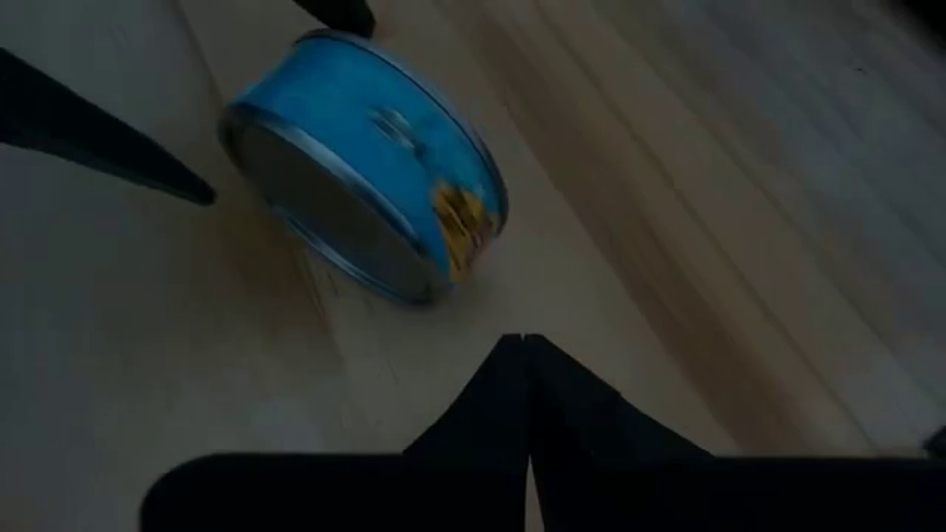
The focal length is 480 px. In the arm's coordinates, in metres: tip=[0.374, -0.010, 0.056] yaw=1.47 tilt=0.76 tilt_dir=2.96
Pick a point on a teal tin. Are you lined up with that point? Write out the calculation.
Teal tin: pixel (359, 154)
Going straight down, the gripper lands at: (488, 393)
Gap right in the image ≈ -0.039 m
Gap up in the image ≈ 0.043 m
Image right, in the arm's axes = (cos(yaw), sin(yaw)) = (cos(1.47), sin(1.47)) = (0.101, 0.995)
Image up, in the arm's axes = (-sin(yaw), cos(yaw)) = (-0.995, 0.101)
Move = gap right · image right + gap up · image up = -0.039 · (0.101, 0.995) + 0.043 · (-0.995, 0.101) = (-0.047, -0.034) m
Goal = tip + move = (0.374, -0.010) + (-0.047, -0.034) = (0.327, -0.044) m
Distance to move = √((-0.047)² + (-0.034)²) = 0.058 m
Lined up (within 0.02 m)? 0.058 ≥ 0.02, so no
